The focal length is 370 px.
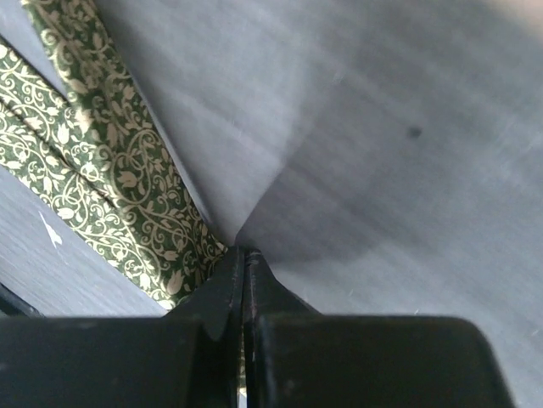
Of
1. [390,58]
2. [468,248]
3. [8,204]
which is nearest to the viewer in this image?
[390,58]

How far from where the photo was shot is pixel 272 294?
9.1cm

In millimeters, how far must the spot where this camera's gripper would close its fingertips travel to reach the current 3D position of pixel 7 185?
137

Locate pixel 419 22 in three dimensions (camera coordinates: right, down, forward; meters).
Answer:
(0.035, -0.043, 0.089)

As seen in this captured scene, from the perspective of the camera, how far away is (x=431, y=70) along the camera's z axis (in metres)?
0.09

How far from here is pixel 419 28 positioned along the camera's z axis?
3.53 inches

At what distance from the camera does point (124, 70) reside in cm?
11.9

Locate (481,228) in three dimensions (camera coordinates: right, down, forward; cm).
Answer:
(6.2, 0.7, 11.1)

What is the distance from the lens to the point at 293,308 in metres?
0.08

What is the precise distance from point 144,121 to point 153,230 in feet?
0.12

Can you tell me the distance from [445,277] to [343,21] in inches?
3.37

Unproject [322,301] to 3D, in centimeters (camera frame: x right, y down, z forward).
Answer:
(2.1, 3.9, 14.9)

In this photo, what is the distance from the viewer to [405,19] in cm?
9.0

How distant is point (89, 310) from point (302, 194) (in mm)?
178

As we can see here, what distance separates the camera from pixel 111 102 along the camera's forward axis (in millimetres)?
112

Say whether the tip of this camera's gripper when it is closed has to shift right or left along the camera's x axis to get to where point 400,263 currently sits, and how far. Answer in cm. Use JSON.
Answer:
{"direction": "right", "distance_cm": 5.6}

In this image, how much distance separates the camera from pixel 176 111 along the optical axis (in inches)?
4.94

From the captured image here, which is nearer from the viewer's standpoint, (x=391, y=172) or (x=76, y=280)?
(x=391, y=172)

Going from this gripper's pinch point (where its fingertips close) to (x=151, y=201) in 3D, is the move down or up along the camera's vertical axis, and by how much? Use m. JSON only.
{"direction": "up", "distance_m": 0.021}

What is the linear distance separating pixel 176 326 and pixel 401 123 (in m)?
0.09

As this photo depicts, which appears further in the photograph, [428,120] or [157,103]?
[157,103]

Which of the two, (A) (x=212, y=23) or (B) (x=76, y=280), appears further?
(B) (x=76, y=280)

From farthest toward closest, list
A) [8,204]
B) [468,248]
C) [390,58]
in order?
[8,204] → [468,248] → [390,58]

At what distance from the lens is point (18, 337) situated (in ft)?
0.10

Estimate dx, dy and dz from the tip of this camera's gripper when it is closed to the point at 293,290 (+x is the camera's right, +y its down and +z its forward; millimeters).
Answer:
(21, 16, 3)

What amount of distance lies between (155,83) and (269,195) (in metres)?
0.05

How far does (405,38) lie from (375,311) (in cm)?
9.6
